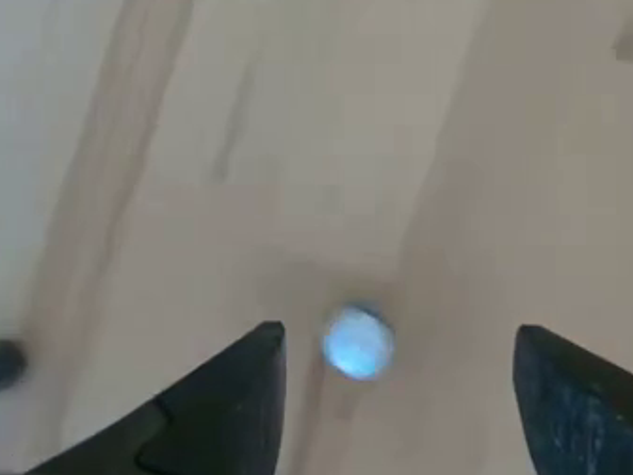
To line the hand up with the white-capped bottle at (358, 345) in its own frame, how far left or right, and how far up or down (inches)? 0.3 inches left, 1.1 inches down
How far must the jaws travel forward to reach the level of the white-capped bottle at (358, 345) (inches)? 2.1 inches
